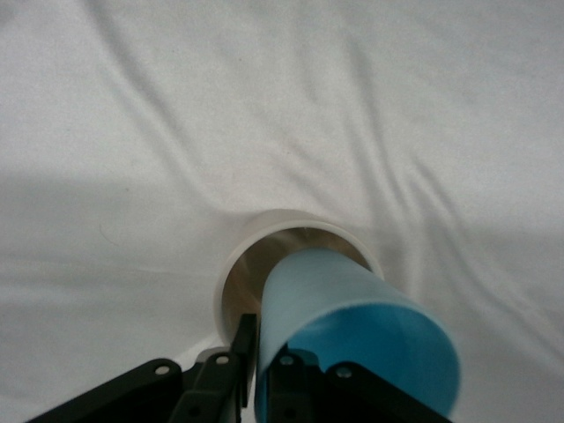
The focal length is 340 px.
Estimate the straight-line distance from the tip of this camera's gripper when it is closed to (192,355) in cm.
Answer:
13.2

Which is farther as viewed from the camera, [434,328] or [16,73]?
[16,73]

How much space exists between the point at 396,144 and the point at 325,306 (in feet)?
0.584

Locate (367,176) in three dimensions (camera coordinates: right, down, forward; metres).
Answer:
(0.064, -0.030, 0.264)

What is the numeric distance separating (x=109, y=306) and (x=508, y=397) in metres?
0.346

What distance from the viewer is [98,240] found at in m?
0.251

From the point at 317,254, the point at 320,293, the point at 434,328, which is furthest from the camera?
the point at 317,254

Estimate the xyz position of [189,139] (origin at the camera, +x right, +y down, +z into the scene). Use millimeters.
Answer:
(-69, -55, 249)

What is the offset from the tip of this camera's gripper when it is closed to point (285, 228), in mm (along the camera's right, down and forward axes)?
(11, -52, 89)

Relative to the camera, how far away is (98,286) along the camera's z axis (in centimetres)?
25.6

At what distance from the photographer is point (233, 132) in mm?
251

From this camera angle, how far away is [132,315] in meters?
0.261

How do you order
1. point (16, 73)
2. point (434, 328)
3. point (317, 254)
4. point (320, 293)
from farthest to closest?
1. point (16, 73)
2. point (317, 254)
3. point (434, 328)
4. point (320, 293)

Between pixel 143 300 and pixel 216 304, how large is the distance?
0.074 metres

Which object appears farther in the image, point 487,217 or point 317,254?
point 487,217

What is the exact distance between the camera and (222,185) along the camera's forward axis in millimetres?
255

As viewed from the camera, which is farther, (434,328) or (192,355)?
(192,355)

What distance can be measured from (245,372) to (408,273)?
189mm

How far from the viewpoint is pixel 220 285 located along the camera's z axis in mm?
239

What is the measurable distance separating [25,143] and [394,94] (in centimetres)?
26.9

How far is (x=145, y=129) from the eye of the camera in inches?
9.64

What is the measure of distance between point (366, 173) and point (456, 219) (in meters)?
0.085

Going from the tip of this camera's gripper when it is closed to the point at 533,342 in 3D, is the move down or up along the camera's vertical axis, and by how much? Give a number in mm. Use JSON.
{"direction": "down", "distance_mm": 49}

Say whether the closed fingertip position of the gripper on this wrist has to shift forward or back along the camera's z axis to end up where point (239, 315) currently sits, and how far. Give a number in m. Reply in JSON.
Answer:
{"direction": "forward", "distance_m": 0.067}

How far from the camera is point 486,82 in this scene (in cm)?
26.3

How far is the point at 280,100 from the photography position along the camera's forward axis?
0.251 m

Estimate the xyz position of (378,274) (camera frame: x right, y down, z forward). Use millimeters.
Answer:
(74, 47, 270)
